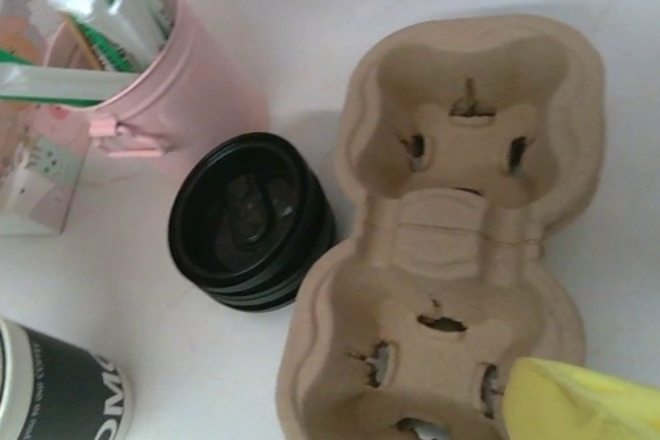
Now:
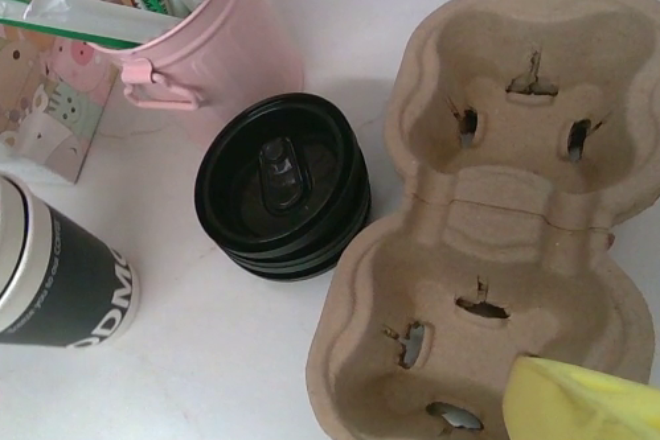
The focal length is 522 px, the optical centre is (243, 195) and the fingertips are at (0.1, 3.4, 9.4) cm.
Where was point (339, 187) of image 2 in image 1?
[297, 218]
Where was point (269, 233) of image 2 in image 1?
[239, 267]
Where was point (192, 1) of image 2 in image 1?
[147, 58]
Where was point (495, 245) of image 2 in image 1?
[439, 263]
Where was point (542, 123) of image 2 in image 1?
[485, 142]
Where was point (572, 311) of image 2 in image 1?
[520, 319]
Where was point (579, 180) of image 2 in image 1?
[521, 194]
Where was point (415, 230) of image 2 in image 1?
[370, 255]
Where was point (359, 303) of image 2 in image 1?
[320, 328]
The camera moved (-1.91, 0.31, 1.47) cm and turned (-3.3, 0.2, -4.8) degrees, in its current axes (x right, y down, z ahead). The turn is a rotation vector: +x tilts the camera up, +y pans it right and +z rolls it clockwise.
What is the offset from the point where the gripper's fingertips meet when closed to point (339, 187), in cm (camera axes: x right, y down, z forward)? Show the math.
Match in image 1: (297, 218)
Lens distortion: small
With the camera's turn undone = (297, 218) rotated by (3.3, -0.2, 4.8) degrees = (294, 192)
Disparity in x = 294 - 339 = -45 px
Pixels from centre = 294 - 243 = 51 px
Depth = (focal length * move right - pixels from centre * move ahead) / disparity = (522 * (-1.91) - 51 * 1.47) / (-45) = (-997.02 - 74.97) / (-45) = -1071.99 / (-45) = 23.8 cm
Right of the camera = (x - centre x) * depth / focal length = (339 - 243) * 23.8 / 522 = 4.4 cm
Down from the camera = (y - centre y) * depth / focal length = (187 - 195) * 23.8 / 522 = -0.4 cm
Offset = (right, down, depth) - fingertips = (4.4, -0.4, 23.8) - (0.1, 3.4, 9.4) = (4.3, -3.8, 14.4) cm
Between the fingers? no
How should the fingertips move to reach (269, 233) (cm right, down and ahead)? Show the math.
Match in image 1: (239, 267)
Lens distortion: small
With the camera's turn undone = (239, 267) rotated by (3.3, -0.2, 4.8) degrees = (232, 236)
Disparity in x = 232 - 269 = -37 px
Pixels from centre = 232 - 243 = -11 px
Depth = (focal length * move right - pixels from centre * move ahead) / disparity = (522 * (-1.91) - (-11) * 1.47) / (-37) = (-997.02 - (-16.17)) / (-37) = -980.85 / (-37) = 26.5 cm
Right of the camera = (x - centre x) * depth / focal length = (269 - 243) * 26.5 / 522 = 1.3 cm
Down from the camera = (y - centre y) * depth / focal length = (233 - 195) * 26.5 / 522 = 1.9 cm
Offset = (right, down, depth) - fingertips = (1.3, 1.9, 26.5) - (0.1, 3.4, 9.4) = (1.2, -1.5, 17.1) cm
Between the fingers? no
